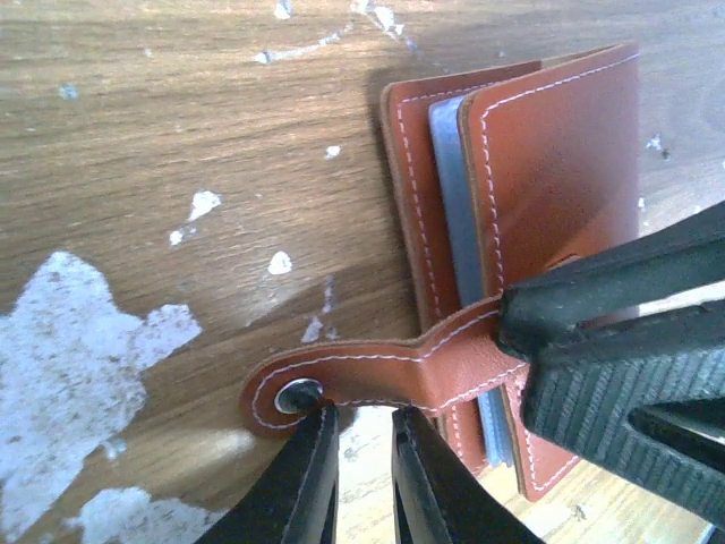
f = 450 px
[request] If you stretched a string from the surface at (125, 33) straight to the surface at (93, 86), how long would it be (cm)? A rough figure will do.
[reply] around 1 cm
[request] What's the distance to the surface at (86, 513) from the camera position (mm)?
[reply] around 72 mm
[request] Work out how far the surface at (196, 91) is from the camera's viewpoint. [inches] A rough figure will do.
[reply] around 3 in
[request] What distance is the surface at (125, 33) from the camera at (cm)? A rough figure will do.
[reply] around 7 cm
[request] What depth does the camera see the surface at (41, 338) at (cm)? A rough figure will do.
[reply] around 7 cm
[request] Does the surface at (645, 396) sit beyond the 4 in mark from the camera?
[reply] no
